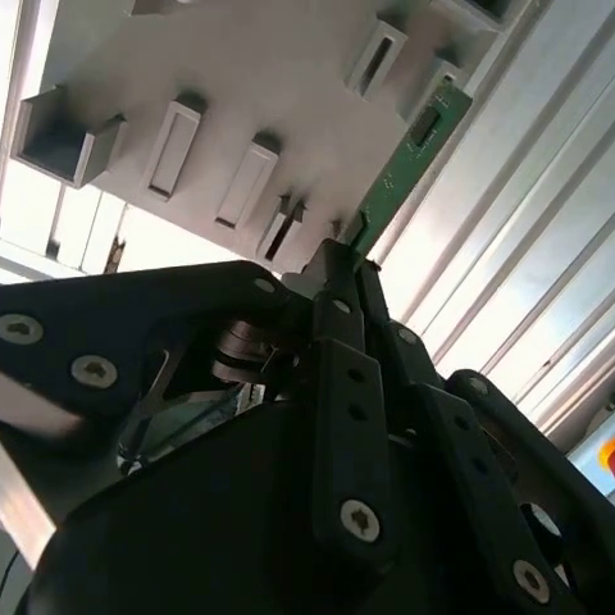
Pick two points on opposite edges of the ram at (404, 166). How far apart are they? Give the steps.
Physical size: about 1.1 cm
Edges: (391, 157), (420, 177)
Size in pixels = sqrt((420 - 391)^2 + (177 - 157)^2) = 35 px
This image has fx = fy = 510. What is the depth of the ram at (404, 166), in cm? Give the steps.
Depth = focal length * physical size / size in pixels = 510 * 1.1 / 35 = 16.0 cm
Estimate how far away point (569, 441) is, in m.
0.417
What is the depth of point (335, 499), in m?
0.066
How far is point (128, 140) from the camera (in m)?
0.294
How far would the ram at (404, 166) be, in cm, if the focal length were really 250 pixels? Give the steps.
Depth = focal length * physical size / size in pixels = 250 * 1.1 / 35 = 7.9 cm
